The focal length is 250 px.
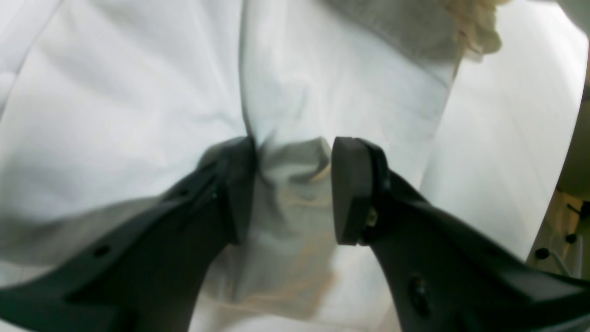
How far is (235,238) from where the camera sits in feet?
0.31

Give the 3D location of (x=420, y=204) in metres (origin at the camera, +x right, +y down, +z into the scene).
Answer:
(0.035, 0.011, 0.074)

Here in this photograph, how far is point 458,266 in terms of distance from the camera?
0.06 meters

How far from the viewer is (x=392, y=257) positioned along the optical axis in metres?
0.08

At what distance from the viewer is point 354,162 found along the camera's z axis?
0.09 metres

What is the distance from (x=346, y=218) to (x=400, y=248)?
0.76 inches

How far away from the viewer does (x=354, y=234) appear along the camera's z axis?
0.291ft

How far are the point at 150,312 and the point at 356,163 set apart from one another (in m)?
0.07

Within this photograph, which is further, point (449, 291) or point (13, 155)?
point (13, 155)

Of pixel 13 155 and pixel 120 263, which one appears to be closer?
pixel 120 263

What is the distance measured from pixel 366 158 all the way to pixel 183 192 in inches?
2.41

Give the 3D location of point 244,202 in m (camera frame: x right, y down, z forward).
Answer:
(-0.022, 0.013, 0.099)

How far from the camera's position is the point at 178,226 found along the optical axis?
0.07 meters

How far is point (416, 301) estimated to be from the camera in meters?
0.07

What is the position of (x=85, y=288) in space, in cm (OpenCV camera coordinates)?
(-4.1, 2.3, 4.7)

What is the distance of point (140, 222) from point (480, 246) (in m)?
0.08

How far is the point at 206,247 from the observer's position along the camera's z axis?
8.4cm

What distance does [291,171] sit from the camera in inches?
4.41

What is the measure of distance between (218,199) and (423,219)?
0.06 m

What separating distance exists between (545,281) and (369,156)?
0.05 meters
